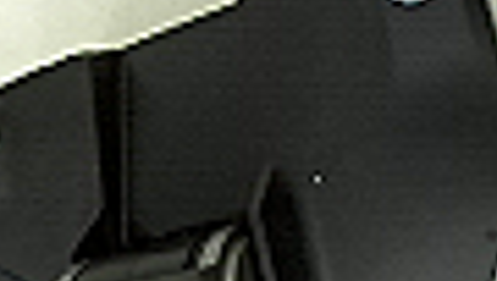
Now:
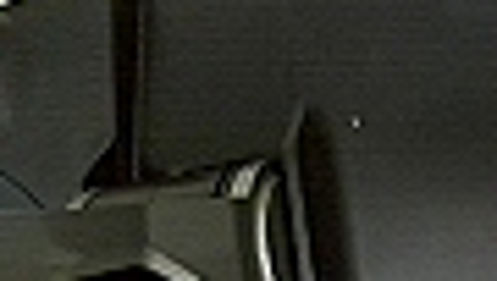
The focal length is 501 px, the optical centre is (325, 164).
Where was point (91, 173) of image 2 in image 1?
[80, 245]
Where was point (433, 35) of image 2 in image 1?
[382, 94]
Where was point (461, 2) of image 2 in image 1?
[404, 62]
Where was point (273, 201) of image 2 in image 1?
[240, 265]
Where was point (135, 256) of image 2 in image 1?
out of view
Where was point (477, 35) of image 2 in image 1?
[422, 91]
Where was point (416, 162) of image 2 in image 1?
[376, 214]
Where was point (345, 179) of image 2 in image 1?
[312, 235]
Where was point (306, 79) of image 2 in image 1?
[270, 144]
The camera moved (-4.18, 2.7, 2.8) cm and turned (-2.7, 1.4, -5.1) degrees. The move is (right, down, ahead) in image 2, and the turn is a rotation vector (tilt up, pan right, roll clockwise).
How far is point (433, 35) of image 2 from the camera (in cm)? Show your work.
In image 1: (382, 94)
Lens distortion: small
Corrected for the turn = (382, 94) rotated by (2.7, -1.4, 5.1) degrees = (377, 75)
Disparity in x = 377 - 433 = -56 px
Pixels from centre = 377 - 325 = 52 px
Depth = (focal length * move right - pixels from centre * move ahead) / disparity = (501 * (-4.18) - 52 * 2.8) / (-56) = (-2094.18 - 145.6) / (-56) = -2239.78 / (-56) = 40.0 cm
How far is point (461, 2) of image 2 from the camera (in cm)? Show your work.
In image 1: (404, 62)
Lens distortion: small
Corrected for the turn = (404, 62) rotated by (2.7, -1.4, 5.1) degrees = (402, 45)
Disparity in x = 402 - 461 = -59 px
Pixels from centre = 402 - 325 = 77 px
Depth = (focal length * move right - pixels from centre * move ahead) / disparity = (501 * (-4.18) - 77 * 2.8) / (-59) = (-2094.18 - 215.6) / (-59) = -2309.78 / (-59) = 39.1 cm
